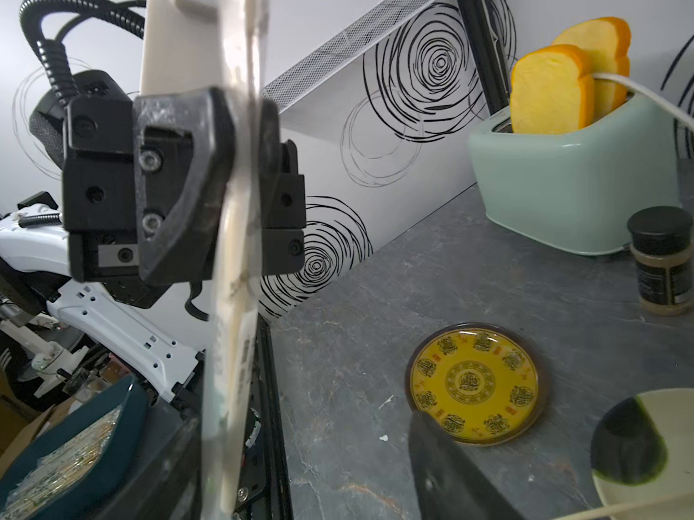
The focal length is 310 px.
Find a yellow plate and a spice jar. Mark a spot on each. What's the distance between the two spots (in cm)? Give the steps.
Yellow plate: at (476, 383), depth ≈ 36.6 cm
Spice jar: at (659, 226), depth ≈ 28.1 cm
Offset in the image plane ≈ 20.5 cm
Depth offset = 36.6 − 28.1 = 8.5 cm
Distance = √(offset in the image plane² + depth offset²) = √(20.5² + 8.5²) = 22.2 cm
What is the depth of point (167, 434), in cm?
60.6
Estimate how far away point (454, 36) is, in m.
0.67
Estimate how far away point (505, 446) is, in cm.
31.0
